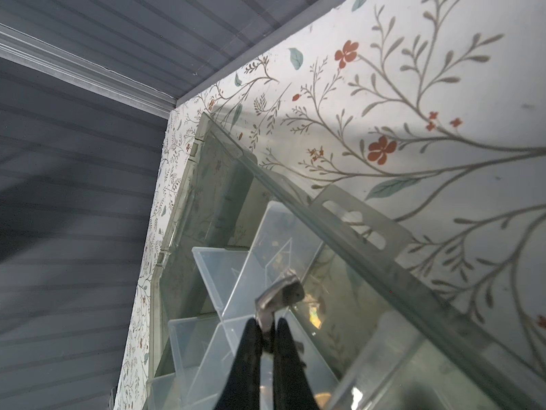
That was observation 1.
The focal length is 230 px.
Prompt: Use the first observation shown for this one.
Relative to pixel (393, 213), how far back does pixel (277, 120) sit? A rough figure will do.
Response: ~89 millimeters

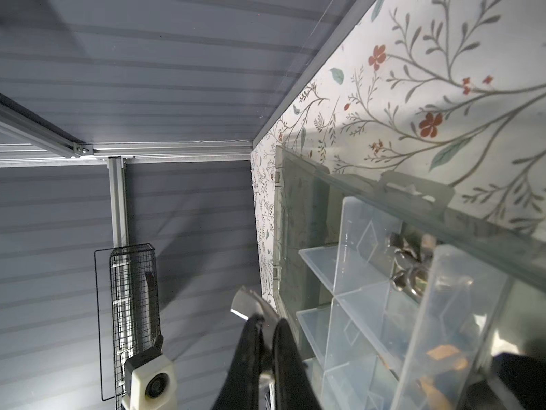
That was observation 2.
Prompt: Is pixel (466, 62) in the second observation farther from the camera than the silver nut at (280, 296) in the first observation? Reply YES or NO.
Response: YES

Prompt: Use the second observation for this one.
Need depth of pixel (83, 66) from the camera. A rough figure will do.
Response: ~289 millimeters

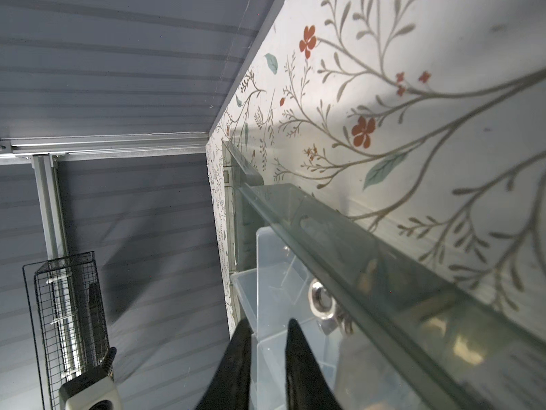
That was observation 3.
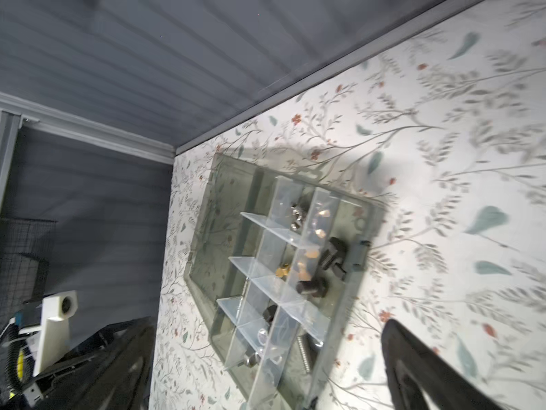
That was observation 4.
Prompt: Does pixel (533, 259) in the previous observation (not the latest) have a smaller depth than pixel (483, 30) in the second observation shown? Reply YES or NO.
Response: YES

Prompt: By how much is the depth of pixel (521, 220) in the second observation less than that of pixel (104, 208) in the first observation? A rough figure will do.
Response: 444 millimeters

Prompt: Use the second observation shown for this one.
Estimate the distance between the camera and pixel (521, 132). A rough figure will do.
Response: ~111 millimeters

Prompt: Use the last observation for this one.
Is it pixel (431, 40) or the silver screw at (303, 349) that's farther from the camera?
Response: the silver screw at (303, 349)

